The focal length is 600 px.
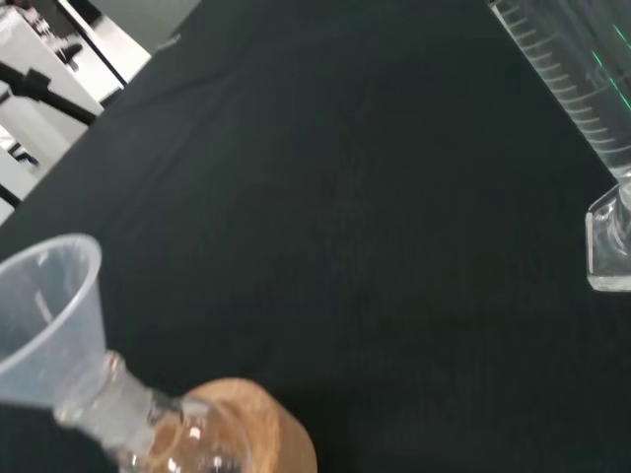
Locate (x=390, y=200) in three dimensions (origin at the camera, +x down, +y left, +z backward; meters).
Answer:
(-0.021, -0.042, -0.346)

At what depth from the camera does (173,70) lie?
2.494 ft

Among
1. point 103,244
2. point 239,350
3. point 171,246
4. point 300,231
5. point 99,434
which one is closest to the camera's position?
point 99,434

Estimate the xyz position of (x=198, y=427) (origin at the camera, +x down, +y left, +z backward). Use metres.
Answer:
(0.069, 0.044, -0.221)

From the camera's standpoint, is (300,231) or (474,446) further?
(300,231)

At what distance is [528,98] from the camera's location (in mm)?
348

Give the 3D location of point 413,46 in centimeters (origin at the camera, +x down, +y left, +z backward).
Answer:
(-14.7, -7.3, -46.7)

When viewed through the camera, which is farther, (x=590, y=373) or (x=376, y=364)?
(x=376, y=364)

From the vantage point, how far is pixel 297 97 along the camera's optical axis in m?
0.514

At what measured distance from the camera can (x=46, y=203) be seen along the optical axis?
646 millimetres

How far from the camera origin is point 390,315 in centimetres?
28.5

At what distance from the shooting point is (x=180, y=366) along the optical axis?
338mm

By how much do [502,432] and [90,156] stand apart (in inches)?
23.13

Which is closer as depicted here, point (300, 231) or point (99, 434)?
point (99, 434)

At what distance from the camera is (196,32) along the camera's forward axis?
2.731 ft

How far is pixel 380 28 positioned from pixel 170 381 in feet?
1.151

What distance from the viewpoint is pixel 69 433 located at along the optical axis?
346 millimetres

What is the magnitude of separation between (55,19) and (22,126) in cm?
78.0

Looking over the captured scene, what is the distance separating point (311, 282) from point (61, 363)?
0.170 metres

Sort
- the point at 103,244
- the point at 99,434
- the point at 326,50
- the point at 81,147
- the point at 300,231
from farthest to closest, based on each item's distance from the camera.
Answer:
the point at 81,147 → the point at 326,50 → the point at 103,244 → the point at 300,231 → the point at 99,434

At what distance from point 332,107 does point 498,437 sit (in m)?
0.305

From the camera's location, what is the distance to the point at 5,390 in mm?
173

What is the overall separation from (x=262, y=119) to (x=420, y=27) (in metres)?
0.150
